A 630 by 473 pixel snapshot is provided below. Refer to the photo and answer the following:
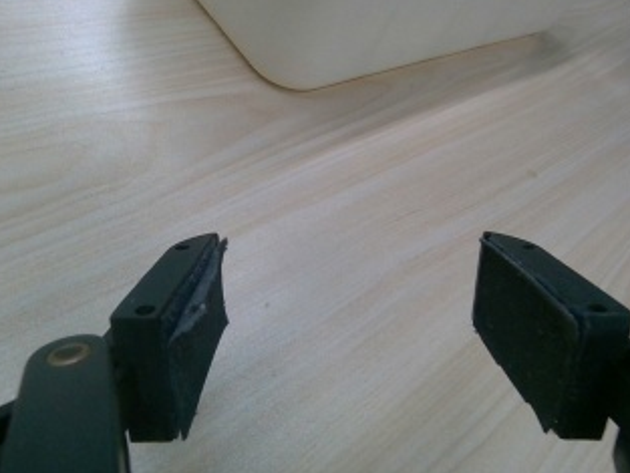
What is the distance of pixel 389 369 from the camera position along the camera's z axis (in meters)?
0.16

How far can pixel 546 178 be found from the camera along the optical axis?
24.9cm

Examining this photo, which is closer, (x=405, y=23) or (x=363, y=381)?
(x=363, y=381)

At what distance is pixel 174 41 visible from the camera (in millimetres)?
216

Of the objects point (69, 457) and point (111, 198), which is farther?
point (111, 198)

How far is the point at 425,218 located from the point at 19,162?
0.553 feet

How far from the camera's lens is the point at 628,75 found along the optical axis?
35.9 cm

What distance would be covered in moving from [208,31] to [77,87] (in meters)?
0.08

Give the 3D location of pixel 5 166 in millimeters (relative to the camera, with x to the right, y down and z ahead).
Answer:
(-113, -26, 156)

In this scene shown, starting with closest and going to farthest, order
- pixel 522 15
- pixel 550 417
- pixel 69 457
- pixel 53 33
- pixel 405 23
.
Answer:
pixel 69 457 < pixel 550 417 < pixel 53 33 < pixel 405 23 < pixel 522 15

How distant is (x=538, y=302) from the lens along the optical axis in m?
0.08

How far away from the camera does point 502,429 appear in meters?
0.16

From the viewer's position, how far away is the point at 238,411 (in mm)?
138

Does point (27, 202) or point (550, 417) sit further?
point (27, 202)

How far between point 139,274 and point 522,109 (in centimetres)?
25.2

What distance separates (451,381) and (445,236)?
6.7 centimetres

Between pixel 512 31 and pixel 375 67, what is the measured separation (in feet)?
0.46

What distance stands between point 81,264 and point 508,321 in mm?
132

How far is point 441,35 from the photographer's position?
25.4 centimetres

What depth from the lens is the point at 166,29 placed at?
219 mm

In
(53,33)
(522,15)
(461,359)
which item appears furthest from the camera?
(522,15)

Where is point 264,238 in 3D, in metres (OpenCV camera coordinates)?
(-0.020, 0.001, 0.174)

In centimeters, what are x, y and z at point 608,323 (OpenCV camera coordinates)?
(4.5, 1.3, 6.7)
